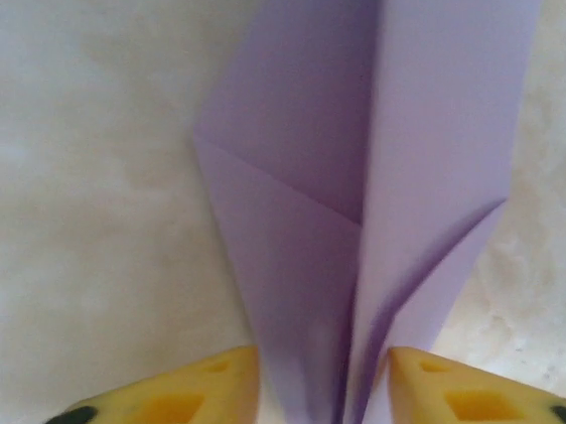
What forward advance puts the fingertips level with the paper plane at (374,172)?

Approx. 3.6 centimeters.

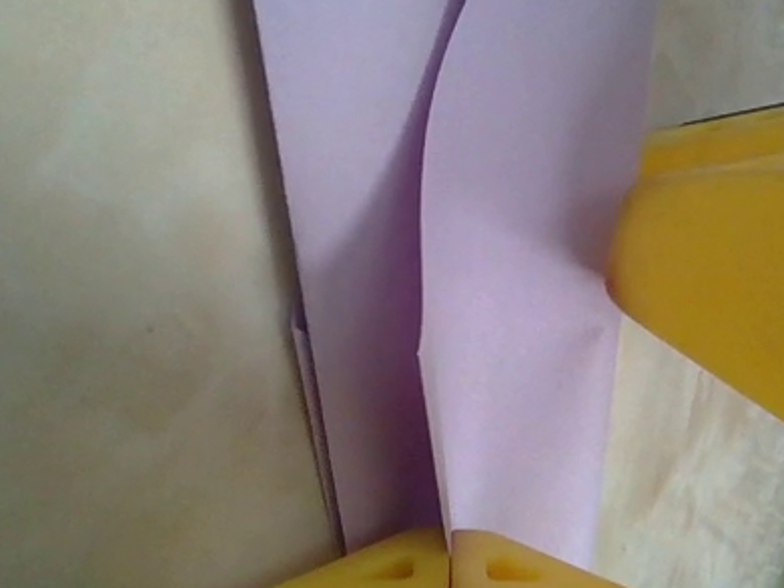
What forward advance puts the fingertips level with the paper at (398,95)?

Approx. 1.1 centimeters.

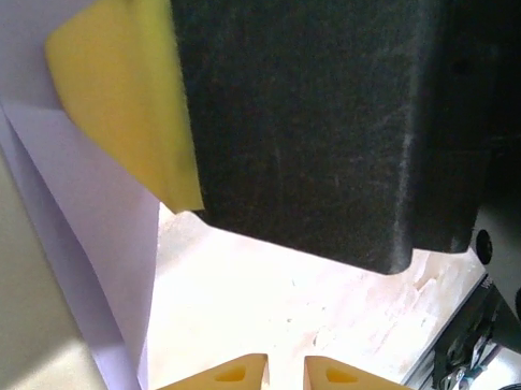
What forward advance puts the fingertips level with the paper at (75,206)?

Approx. 1.2 centimeters.

